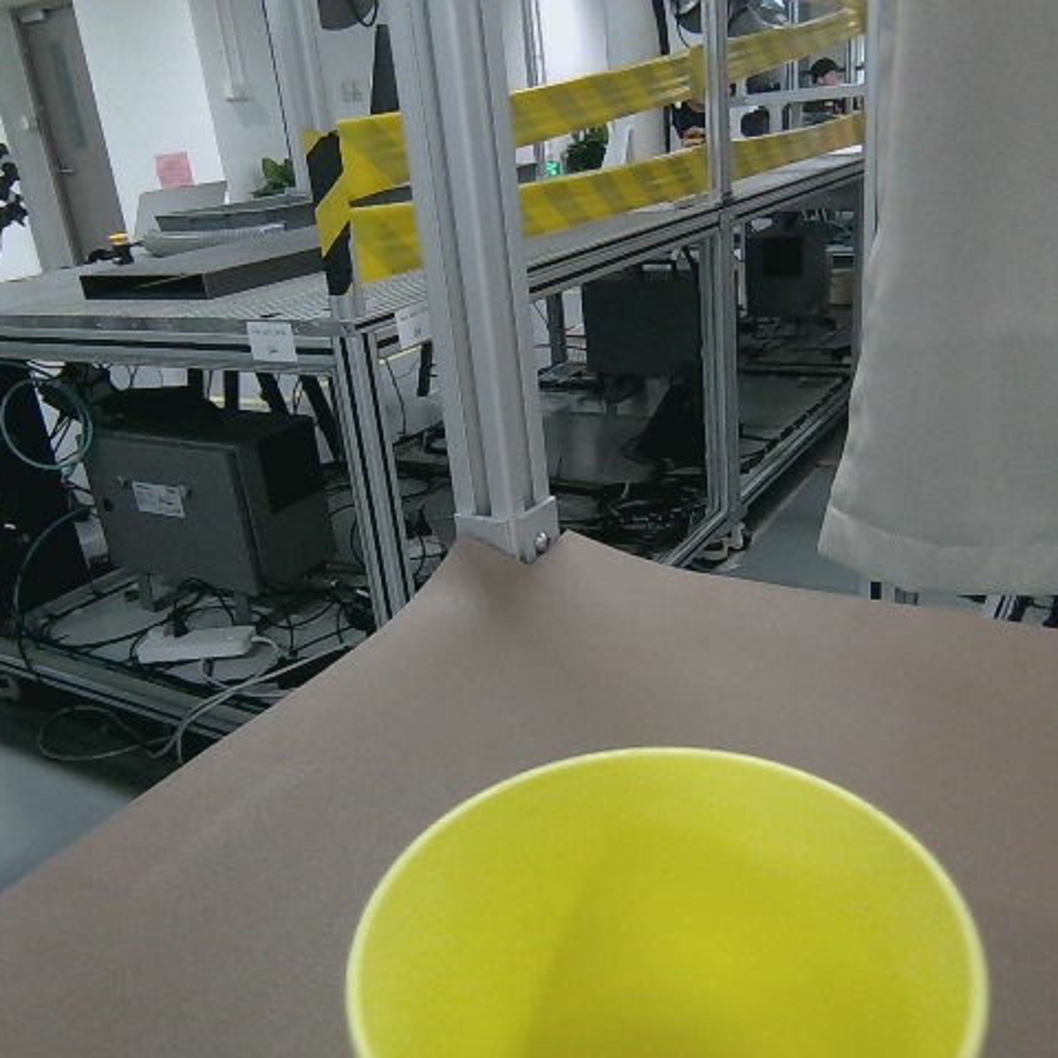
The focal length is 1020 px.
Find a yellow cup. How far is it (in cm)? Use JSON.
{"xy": [631, 902], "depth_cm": 19.1}
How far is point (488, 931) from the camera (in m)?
0.178
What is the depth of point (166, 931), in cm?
26.4
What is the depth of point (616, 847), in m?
0.188
